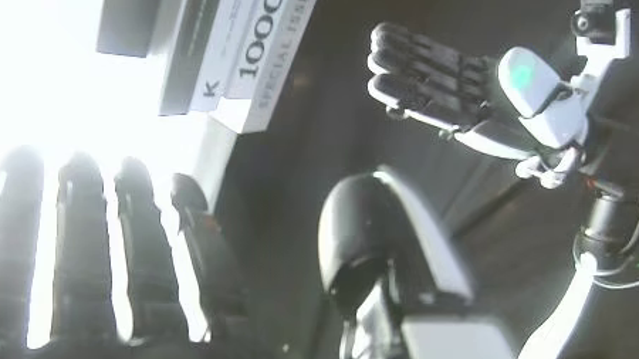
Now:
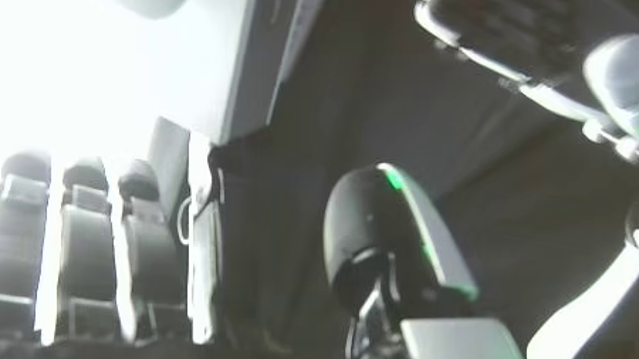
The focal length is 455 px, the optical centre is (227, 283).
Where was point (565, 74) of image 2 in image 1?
[485, 121]
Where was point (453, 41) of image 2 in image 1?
[395, 104]
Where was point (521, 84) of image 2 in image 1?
[453, 132]
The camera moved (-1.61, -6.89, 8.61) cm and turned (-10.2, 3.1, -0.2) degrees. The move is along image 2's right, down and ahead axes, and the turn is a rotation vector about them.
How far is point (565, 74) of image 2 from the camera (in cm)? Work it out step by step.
Match in image 1: (485, 121)
Lens distortion: too large to triangulate
Depth ≈ 28.9 cm
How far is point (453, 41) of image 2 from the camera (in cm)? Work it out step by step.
Match in image 1: (395, 104)
Lens distortion: too large to triangulate
Depth ≈ 27.7 cm
